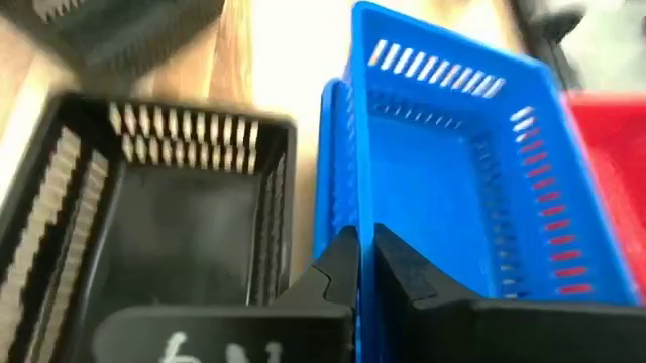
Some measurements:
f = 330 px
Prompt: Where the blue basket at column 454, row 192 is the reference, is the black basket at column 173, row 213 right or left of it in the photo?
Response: left

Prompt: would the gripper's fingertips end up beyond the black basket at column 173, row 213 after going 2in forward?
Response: no

